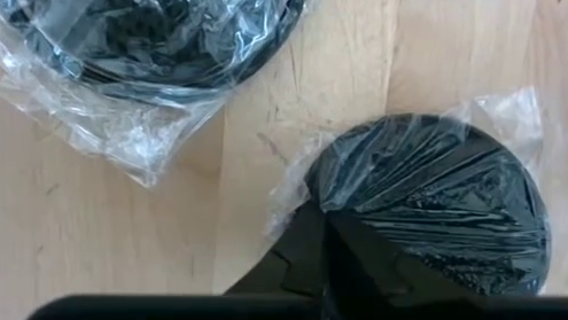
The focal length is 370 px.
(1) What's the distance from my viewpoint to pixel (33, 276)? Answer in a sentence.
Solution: Pixel (33, 276) lies at roughly 10.3 centimeters from the camera.
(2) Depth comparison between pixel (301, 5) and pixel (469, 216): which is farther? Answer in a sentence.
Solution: Depth comparison of pixel (301, 5) and pixel (469, 216): the farther is pixel (469, 216).
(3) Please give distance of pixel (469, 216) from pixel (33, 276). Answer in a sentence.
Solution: Measured point to point, pixel (469, 216) and pixel (33, 276) are 12.9 centimeters apart.
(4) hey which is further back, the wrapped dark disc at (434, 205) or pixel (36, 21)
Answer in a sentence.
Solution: In terms of distance to the camera, between the wrapped dark disc at (434, 205) and pixel (36, 21) the larger belongs to the wrapped dark disc at (434, 205).
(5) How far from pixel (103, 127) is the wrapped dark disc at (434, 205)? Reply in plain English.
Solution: Straight-line distance, the wrapped dark disc at (434, 205) to pixel (103, 127): 9.5 centimeters.
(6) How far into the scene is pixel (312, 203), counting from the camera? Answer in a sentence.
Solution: The camera is separated from pixel (312, 203) by 10.5 centimeters.
